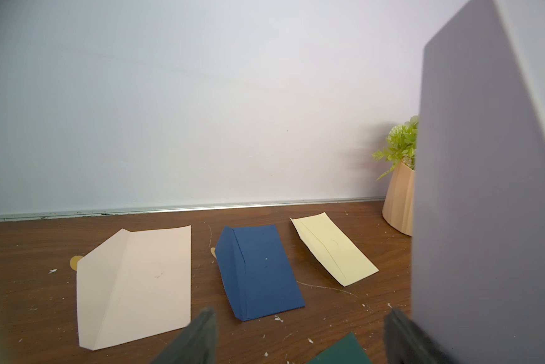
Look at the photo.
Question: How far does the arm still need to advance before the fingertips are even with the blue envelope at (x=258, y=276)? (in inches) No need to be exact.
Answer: 9

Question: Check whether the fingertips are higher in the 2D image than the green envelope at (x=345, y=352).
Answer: yes

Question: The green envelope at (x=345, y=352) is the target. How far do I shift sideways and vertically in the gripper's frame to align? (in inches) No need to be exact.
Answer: right by 3 and down by 11

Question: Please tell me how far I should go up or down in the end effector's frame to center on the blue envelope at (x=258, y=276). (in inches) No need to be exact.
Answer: down by 9

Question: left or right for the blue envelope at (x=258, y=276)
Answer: left

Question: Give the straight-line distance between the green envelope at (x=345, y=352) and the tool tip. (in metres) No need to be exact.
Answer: 0.30

